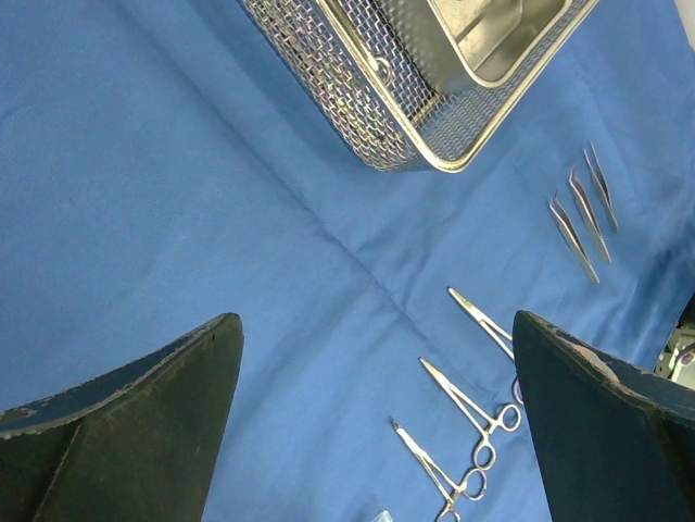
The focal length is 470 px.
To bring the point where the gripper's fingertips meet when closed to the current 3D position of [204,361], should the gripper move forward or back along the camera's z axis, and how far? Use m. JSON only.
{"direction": "back", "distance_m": 0.031}

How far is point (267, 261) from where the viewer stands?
27.9cm

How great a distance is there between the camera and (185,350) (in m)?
0.110

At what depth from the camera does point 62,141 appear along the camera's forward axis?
0.742ft

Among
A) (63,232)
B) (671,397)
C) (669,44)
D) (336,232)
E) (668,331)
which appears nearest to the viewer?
(671,397)

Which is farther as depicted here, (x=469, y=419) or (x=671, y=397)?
(x=469, y=419)

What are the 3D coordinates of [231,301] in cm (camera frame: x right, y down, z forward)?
(-6.4, 2.3, 26.9)

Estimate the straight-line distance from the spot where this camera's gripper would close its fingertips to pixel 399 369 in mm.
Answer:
192

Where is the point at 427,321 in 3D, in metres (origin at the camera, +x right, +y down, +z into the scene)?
(0.059, 0.044, 0.344)

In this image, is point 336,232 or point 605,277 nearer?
point 336,232

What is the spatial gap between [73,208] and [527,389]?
214 millimetres

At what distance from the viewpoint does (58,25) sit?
0.225 m

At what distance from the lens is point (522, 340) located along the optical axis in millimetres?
131

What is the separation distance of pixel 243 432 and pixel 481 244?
0.739 feet

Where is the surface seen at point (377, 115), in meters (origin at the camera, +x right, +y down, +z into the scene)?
(0.017, -0.079, 0.255)

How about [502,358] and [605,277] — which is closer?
[502,358]

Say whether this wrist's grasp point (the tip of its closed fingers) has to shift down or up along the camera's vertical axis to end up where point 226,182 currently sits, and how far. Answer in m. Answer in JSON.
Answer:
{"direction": "up", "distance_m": 0.063}

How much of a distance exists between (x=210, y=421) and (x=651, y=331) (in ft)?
1.749

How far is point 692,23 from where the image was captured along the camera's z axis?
592 millimetres

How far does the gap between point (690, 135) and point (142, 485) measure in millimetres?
713

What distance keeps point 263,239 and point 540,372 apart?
0.192 m

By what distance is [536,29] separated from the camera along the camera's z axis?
0.355 m

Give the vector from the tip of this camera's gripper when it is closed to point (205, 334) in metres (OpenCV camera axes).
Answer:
(-0.045, 0.000, -0.027)

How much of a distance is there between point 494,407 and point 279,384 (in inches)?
7.77

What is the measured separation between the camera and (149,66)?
0.245 m

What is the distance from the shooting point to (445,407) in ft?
1.165

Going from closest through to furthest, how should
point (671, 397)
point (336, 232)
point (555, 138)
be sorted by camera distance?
point (671, 397), point (336, 232), point (555, 138)
